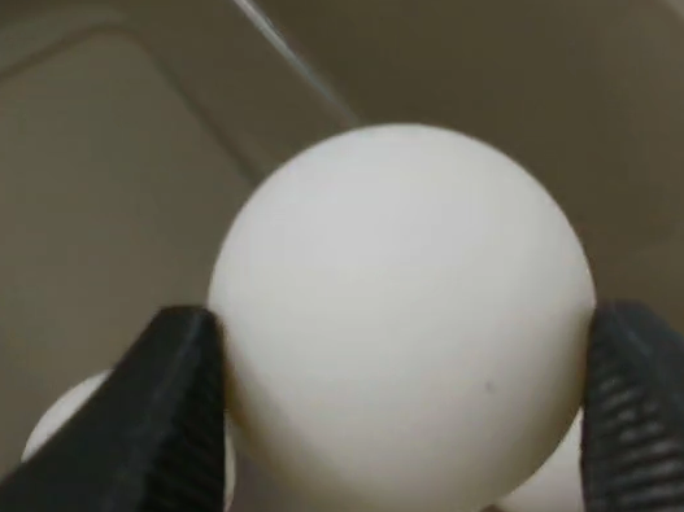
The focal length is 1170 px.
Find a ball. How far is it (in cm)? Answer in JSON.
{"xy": [404, 297], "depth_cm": 11.2}
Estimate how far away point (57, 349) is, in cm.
25.8
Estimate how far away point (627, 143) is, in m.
0.267
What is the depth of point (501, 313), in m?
0.112
